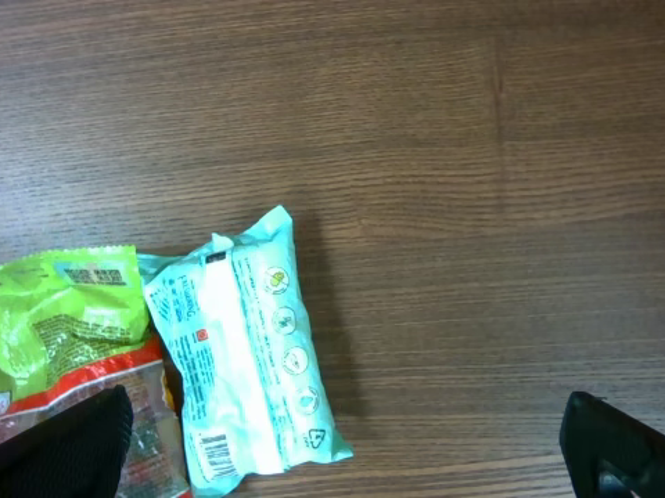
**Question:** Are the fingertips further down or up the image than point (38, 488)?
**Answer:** up

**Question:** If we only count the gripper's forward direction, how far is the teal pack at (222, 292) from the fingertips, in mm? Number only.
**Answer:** 107

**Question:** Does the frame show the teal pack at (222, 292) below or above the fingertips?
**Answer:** above

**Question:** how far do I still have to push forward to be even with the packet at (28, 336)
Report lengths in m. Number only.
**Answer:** 0.113

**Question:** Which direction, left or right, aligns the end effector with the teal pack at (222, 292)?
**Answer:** left

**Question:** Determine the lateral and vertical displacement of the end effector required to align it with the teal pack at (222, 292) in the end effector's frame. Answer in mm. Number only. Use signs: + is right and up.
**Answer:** -58, -33

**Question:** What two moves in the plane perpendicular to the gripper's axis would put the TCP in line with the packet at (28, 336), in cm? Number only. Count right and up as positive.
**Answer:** -16.2, -6.4

